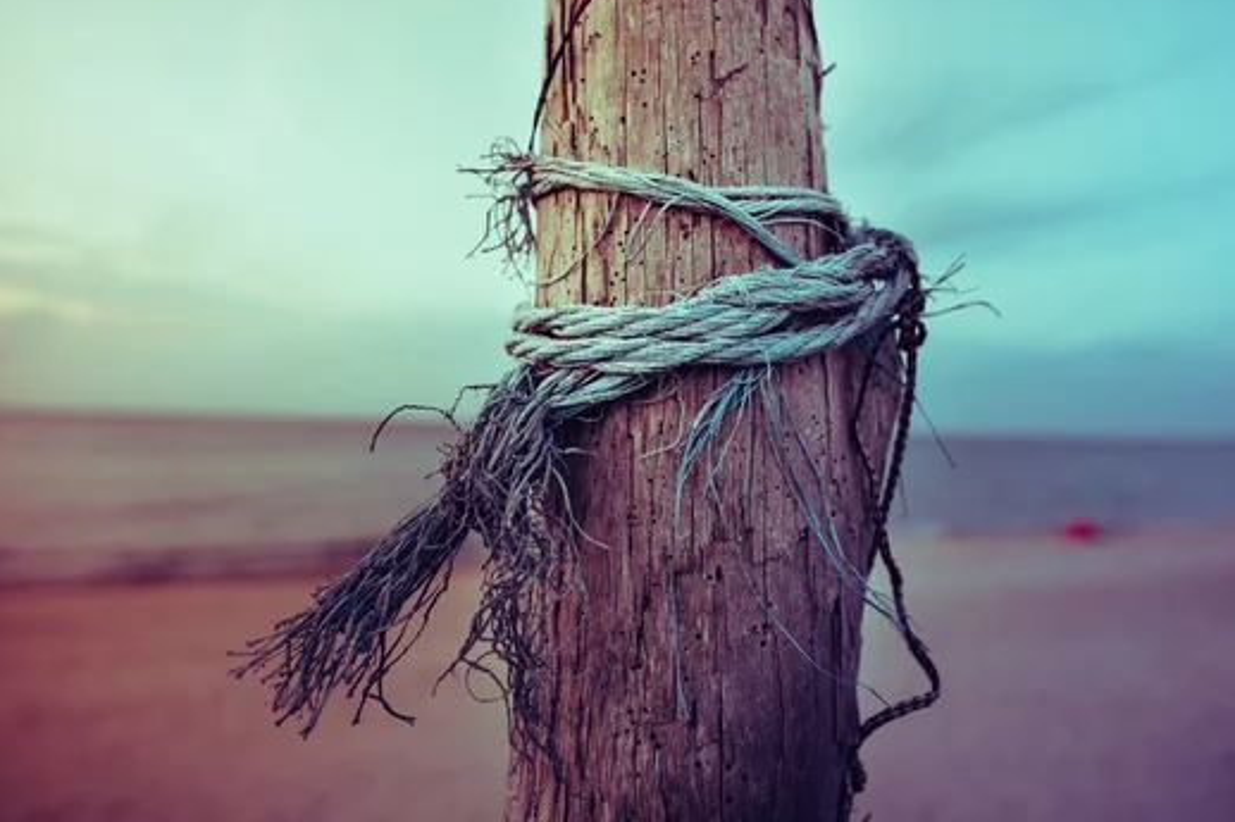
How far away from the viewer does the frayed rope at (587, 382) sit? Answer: 35.7 centimeters, roughly.
